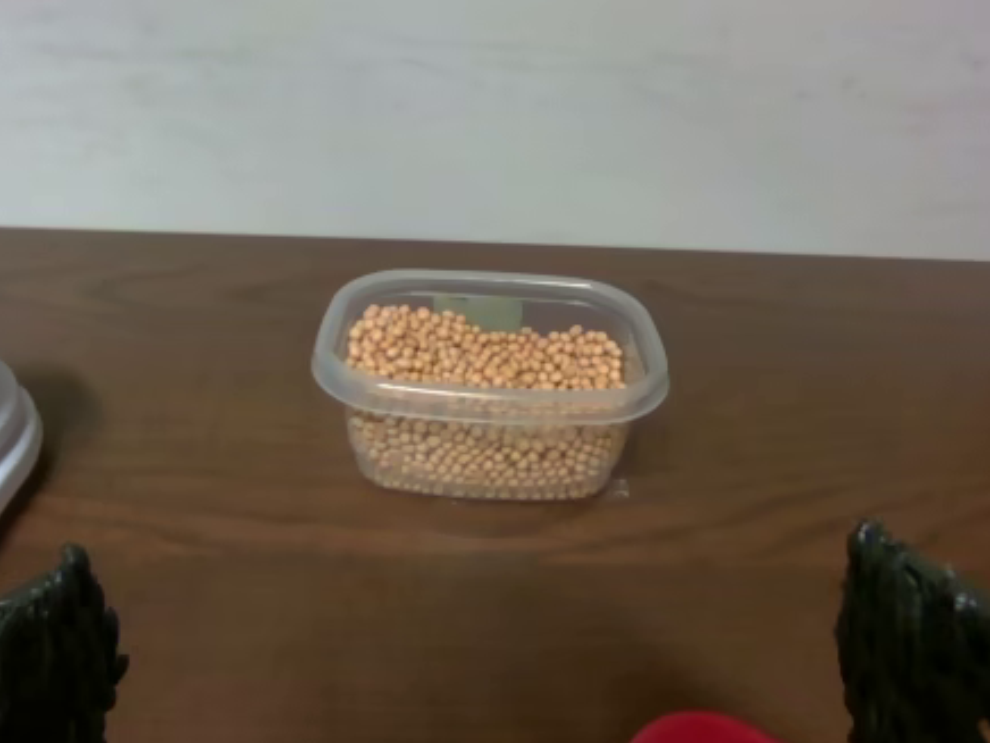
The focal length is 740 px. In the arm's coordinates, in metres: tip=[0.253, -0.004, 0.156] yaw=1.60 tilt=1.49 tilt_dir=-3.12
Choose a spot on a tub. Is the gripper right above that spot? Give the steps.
Tub: at (334, 373)
Spot straight below the gripper: below the image
Gap right in the image ≈ -0.050 m
Gap up in the image ≈ 0.203 m
Image right, in the arm's axes = (cos(yaw), sin(yaw)) = (cos(1.60), sin(1.60)) = (-0.029, 1.000)
Image up, in the arm's axes = (-sin(yaw), cos(yaw)) = (-1.000, -0.029)
Move = gap right × image right + gap up × image up = -0.050 × (-0.029, 1.000) + 0.203 × (-1.000, -0.029) = (-0.202, -0.056) m
Goal = tip + move = (0.253, -0.004) + (-0.202, -0.056) = (0.051, -0.060) m
Length of the move = √((-0.202)² + (-0.056)²) = 0.210 m
Lined up (within 0.02 m)? 0.210 ≥ 0.02, so no
